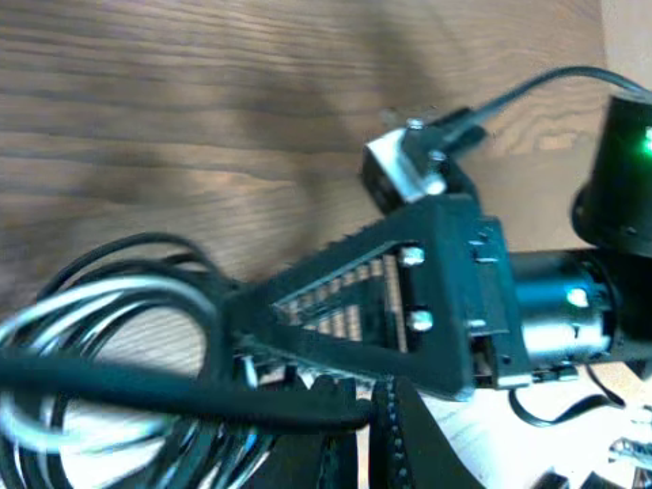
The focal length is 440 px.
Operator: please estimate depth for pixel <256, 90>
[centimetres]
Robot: 29.8 cm
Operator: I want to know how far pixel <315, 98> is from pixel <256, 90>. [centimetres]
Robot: 4.9 cm
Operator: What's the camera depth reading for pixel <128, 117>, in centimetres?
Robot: 25.0 cm
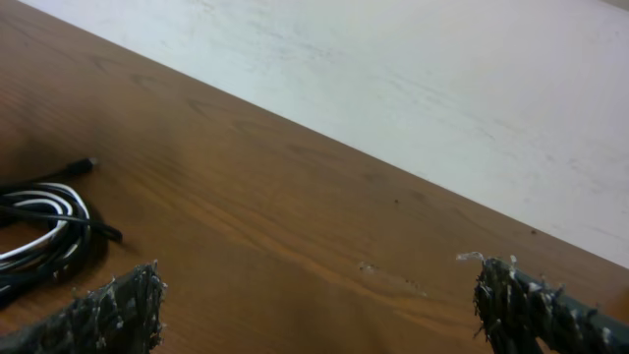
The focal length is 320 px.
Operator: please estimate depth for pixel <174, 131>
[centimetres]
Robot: 44.5 cm
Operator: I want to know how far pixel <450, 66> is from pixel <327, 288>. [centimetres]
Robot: 39.3 cm
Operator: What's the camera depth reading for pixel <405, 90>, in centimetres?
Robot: 52.9 cm
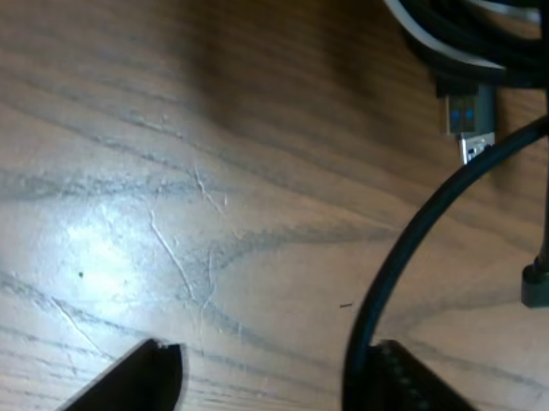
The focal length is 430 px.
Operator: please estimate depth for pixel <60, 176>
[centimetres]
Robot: 15.3 cm
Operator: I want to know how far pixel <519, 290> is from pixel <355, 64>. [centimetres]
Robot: 13.4 cm
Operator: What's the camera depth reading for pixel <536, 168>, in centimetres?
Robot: 18.1 cm
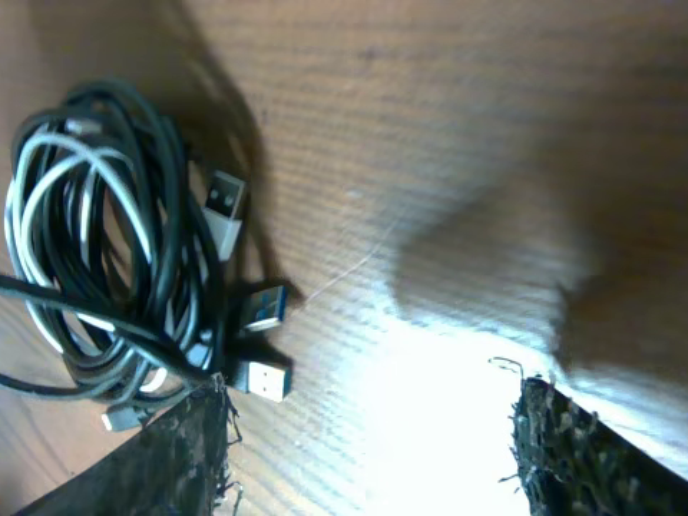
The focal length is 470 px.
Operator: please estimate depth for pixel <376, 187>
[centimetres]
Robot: 12.2 cm
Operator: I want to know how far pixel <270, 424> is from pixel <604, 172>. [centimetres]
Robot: 12.9 cm
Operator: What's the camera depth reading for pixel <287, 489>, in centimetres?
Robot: 16.4 cm
